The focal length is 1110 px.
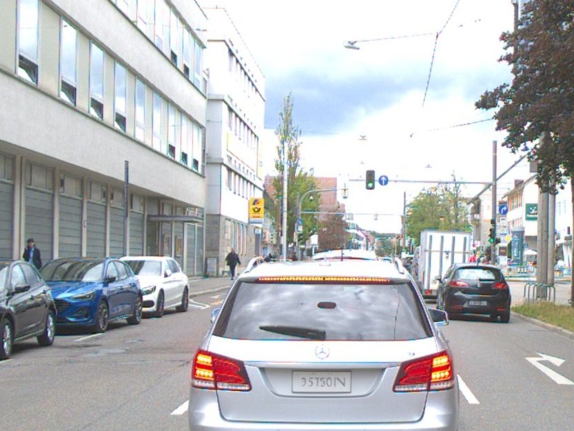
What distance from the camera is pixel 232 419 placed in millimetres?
6751

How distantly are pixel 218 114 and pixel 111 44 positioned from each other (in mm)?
28112

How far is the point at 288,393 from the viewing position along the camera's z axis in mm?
6787

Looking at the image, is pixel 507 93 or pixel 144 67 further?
pixel 144 67

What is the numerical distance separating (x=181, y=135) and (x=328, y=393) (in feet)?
152

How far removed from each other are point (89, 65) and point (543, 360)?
2181cm

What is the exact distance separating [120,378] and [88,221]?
970 inches

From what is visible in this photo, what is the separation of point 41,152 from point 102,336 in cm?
931

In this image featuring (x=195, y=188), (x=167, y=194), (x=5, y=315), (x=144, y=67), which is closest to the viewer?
(x=5, y=315)

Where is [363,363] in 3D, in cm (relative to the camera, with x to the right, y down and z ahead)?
(47, 86, 673)

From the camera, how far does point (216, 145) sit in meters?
65.8

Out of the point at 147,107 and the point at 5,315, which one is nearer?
the point at 5,315

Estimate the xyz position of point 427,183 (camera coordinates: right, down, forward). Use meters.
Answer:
(7.85, -1.74, 61.93)

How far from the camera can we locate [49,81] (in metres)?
31.5

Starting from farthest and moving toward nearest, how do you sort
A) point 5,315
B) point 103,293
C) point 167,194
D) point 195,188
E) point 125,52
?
point 195,188 → point 167,194 → point 125,52 → point 103,293 → point 5,315

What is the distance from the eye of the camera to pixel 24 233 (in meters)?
31.7

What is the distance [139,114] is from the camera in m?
42.9

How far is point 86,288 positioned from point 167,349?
409cm

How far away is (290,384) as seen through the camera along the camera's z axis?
6712 millimetres

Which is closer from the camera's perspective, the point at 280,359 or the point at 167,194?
the point at 280,359

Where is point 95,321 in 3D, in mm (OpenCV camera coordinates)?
(-3733, 1967, 22048)

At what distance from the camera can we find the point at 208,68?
6601 centimetres

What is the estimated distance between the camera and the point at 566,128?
24161 millimetres
